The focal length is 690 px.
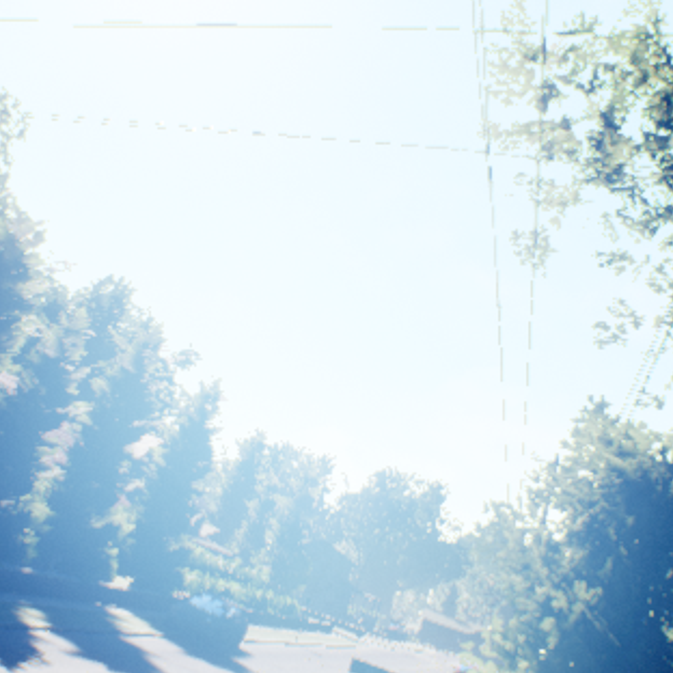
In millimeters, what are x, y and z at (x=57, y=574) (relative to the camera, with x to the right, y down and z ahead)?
(-9615, 8187, 23041)

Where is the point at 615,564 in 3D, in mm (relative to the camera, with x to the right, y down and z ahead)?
(2906, 2402, 7407)

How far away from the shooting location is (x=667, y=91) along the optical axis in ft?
50.5

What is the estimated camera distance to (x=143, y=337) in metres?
28.0

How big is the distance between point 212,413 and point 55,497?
33.7ft

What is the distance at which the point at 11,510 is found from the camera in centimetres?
2201

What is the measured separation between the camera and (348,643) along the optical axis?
5194 centimetres

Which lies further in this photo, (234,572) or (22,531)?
(234,572)

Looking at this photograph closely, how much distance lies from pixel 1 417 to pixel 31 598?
5.76 metres

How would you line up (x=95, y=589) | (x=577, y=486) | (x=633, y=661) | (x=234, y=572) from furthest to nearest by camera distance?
(x=234, y=572)
(x=95, y=589)
(x=577, y=486)
(x=633, y=661)

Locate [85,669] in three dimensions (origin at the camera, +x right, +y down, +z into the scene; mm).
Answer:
(-5563, 7347, 14825)

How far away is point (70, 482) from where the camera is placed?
25016 millimetres

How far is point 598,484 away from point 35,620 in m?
15.6

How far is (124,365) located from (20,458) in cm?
660

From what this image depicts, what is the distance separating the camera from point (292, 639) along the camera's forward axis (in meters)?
38.9

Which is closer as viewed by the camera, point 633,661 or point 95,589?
point 633,661

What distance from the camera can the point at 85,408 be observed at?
23.9 meters

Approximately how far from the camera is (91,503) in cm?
2513

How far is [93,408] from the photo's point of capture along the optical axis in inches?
1008

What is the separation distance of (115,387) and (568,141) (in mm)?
18554

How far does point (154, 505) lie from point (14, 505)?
30.6ft

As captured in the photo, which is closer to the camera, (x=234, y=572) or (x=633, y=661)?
(x=633, y=661)

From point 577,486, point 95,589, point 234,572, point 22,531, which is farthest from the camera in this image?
point 234,572
